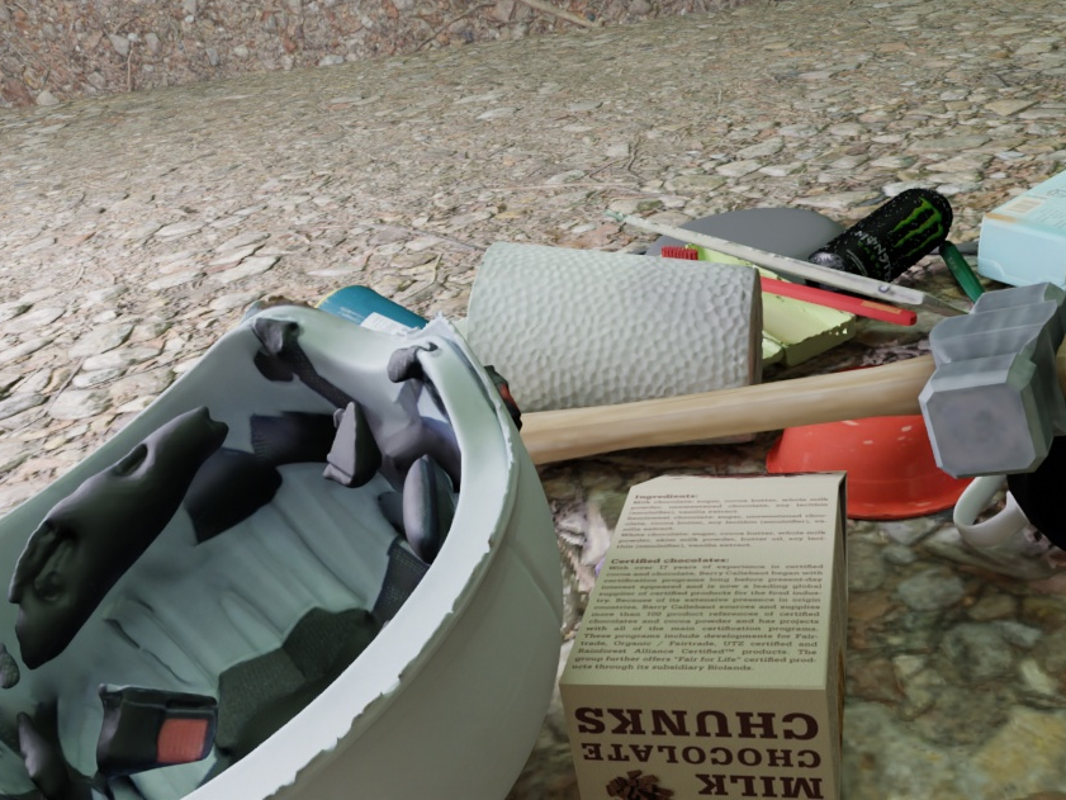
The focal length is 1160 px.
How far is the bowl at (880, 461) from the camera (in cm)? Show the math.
Opposite edges: (767, 457), (968, 483)
Physical size: about 11.4 cm
Apparent size = sqrt((968 - 767)^2 + (483 - 457)^2) = 203 px
Distance = focal length * physical size / apparent size = 1160 * 11.4 / 203 = 65.1 cm
